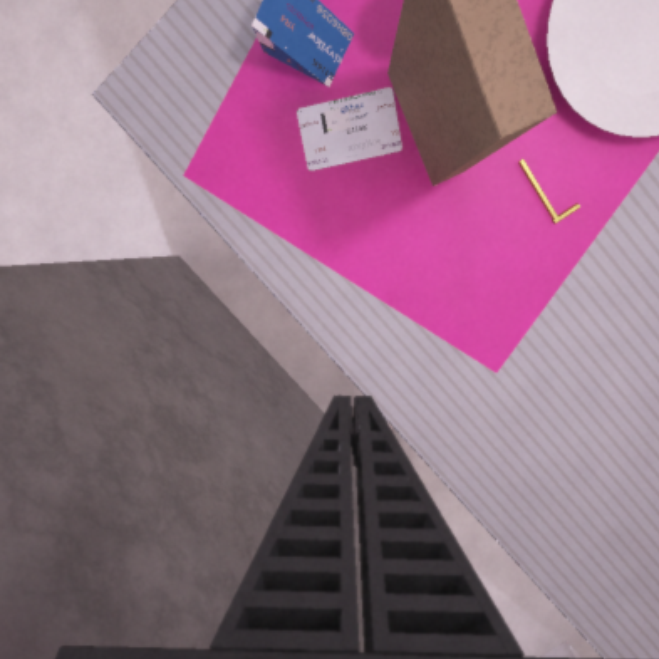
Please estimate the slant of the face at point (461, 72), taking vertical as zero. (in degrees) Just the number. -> 0
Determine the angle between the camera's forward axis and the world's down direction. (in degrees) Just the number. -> 10
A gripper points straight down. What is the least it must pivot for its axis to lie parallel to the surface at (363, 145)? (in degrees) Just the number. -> 90
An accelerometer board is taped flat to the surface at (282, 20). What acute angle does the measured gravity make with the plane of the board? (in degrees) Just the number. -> 52
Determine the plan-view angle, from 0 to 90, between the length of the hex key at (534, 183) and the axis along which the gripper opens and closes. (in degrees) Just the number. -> 54
